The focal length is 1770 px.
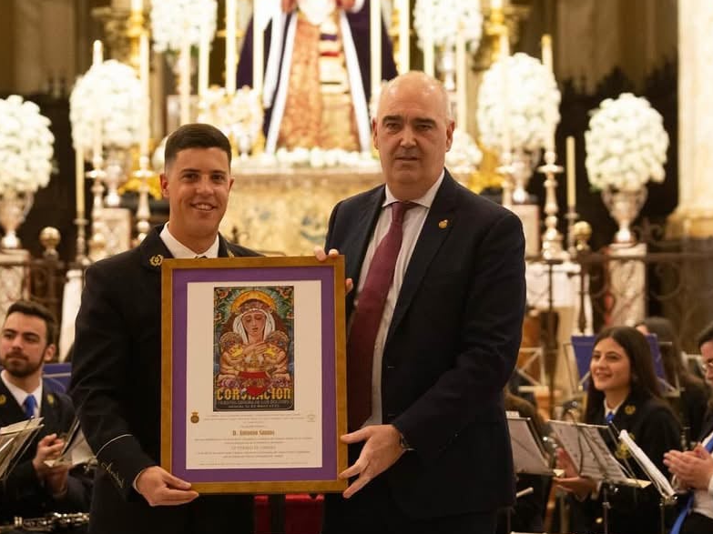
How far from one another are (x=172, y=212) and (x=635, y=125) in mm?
9380

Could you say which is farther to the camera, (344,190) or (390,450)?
(344,190)

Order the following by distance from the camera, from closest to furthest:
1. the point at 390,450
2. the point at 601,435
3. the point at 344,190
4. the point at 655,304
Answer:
1. the point at 390,450
2. the point at 601,435
3. the point at 344,190
4. the point at 655,304

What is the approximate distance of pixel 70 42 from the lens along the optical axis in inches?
743

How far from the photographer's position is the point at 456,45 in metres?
14.2

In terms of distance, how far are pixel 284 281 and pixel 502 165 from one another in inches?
343

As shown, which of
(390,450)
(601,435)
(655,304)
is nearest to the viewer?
(390,450)

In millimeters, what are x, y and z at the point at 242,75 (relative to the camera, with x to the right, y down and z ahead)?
(-934, -1577, 14494)

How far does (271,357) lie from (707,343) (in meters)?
2.45

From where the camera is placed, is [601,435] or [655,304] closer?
[601,435]

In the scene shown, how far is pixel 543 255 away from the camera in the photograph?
10915mm

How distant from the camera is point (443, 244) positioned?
411cm

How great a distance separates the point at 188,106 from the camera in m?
12.2

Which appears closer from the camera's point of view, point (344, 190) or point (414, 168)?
point (414, 168)

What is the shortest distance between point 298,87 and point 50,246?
4.15m

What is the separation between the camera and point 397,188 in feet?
13.7

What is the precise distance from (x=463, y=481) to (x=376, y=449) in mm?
264

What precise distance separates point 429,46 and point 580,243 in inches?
147

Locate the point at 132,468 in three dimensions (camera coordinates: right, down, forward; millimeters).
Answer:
(-497, 448, 3924)

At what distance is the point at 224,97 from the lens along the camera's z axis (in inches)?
532

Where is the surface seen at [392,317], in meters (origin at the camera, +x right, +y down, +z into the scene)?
(0.08, 0.12, 4.09)

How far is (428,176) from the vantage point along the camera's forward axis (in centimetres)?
416

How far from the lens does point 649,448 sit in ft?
21.0
